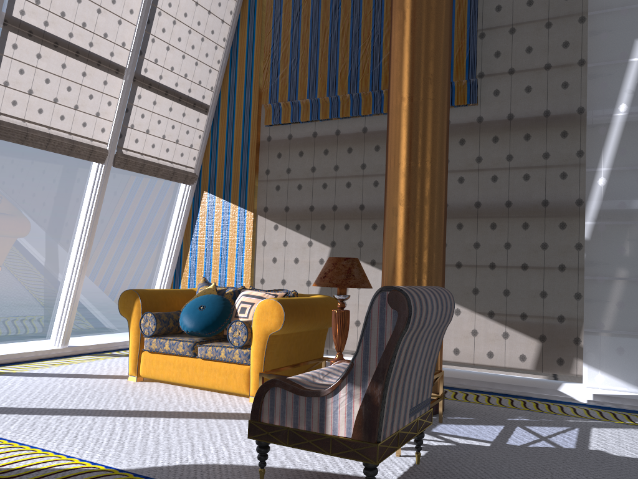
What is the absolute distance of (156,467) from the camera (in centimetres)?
282

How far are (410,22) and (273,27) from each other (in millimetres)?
3096

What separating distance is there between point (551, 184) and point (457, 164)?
98cm

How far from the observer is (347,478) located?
109 inches

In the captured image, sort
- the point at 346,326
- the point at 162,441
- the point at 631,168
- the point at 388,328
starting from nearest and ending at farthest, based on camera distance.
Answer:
1. the point at 388,328
2. the point at 162,441
3. the point at 346,326
4. the point at 631,168

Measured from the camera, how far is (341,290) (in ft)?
13.2

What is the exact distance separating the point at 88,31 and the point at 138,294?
2.75 meters

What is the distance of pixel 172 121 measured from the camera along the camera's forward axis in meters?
6.83

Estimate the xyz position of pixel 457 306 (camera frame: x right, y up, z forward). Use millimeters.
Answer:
(1324, -641, 5800)

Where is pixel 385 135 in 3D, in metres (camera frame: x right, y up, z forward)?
(0.62, 1.25, 6.30)

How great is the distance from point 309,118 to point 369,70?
92 cm

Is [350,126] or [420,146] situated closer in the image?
[420,146]

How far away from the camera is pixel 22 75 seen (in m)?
5.12

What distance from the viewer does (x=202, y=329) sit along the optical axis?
4.66 metres

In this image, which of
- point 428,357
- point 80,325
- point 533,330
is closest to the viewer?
point 428,357

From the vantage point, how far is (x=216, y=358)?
450 centimetres

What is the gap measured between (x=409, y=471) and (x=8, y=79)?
4775mm

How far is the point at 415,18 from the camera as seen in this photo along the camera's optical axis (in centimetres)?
429

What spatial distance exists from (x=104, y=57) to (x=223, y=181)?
208cm

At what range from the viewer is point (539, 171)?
552 centimetres

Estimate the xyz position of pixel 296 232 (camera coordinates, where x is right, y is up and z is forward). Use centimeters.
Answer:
(-42, 16, 675)

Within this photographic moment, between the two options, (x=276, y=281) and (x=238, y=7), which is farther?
(x=238, y=7)

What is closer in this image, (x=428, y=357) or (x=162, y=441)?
(x=428, y=357)
